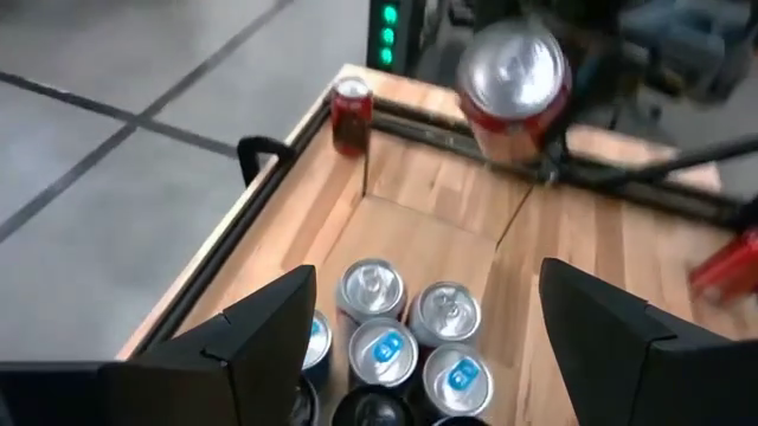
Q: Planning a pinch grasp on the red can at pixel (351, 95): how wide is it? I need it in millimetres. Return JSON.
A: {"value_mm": 64}
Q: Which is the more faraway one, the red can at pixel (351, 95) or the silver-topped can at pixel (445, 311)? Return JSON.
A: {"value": "red can"}
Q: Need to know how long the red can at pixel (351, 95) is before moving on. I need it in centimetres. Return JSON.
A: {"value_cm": 13.0}
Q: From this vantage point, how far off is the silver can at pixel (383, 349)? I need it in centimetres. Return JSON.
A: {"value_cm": 28.6}
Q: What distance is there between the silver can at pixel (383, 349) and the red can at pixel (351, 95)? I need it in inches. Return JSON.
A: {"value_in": 16.0}
